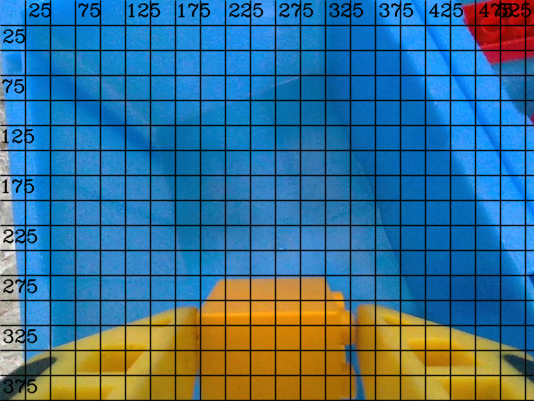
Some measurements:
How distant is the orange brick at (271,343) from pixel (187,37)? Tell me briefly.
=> roughly 15.9 centimetres
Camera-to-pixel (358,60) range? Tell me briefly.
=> Its depth is about 14.9 centimetres.
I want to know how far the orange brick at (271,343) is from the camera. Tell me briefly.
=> It's roughly 8.3 centimetres from the lens.
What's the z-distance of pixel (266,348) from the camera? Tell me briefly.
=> That's 8.3 centimetres.
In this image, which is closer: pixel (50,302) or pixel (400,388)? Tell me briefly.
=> Pixel (400,388) is the nearer one.
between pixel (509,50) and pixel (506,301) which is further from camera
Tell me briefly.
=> Probably pixel (509,50).
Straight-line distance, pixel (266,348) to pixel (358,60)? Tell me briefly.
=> I get 12.8 centimetres.
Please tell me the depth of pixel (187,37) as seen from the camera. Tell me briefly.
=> Close to 17.3 centimetres.
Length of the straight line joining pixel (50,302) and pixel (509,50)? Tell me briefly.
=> roughly 26.7 centimetres
